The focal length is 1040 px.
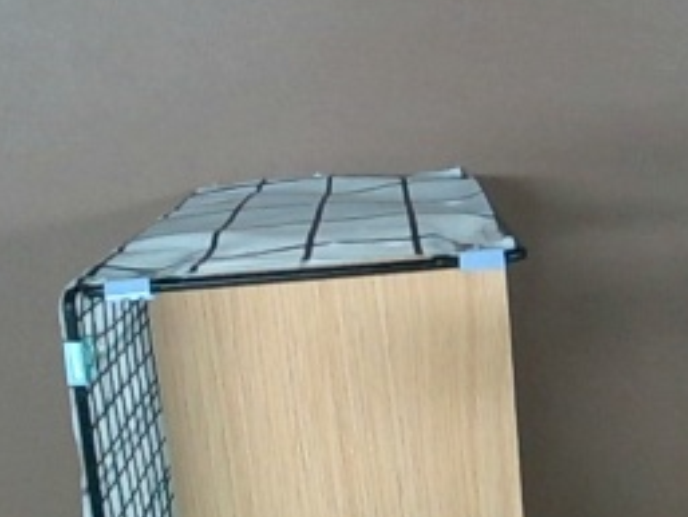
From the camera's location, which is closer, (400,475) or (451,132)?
(400,475)

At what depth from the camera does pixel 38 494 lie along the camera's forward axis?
607 mm

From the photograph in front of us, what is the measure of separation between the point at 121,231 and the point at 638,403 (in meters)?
0.307

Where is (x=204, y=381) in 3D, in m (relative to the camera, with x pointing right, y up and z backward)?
(-0.053, -0.047, -0.406)

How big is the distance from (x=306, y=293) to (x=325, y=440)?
0.060 m

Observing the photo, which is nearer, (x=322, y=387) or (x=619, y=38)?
(x=322, y=387)

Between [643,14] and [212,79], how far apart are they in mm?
236

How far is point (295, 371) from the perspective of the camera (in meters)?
0.400

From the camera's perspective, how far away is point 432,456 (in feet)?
1.340

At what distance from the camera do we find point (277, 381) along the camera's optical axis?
0.402 m

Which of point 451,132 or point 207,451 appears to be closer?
point 207,451

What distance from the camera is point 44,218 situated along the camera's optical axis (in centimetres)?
58.3

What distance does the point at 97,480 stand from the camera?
1.174 ft

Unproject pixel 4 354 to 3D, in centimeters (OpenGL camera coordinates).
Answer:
(-18.8, -5.3, -59.5)

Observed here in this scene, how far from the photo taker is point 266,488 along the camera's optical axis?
0.415 m

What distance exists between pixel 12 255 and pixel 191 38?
0.510ft

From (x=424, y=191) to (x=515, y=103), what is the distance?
8.1 cm

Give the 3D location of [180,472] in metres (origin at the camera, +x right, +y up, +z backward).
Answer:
(-0.064, -0.085, -0.424)

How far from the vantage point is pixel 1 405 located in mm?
601

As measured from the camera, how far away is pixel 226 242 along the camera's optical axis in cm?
43.1
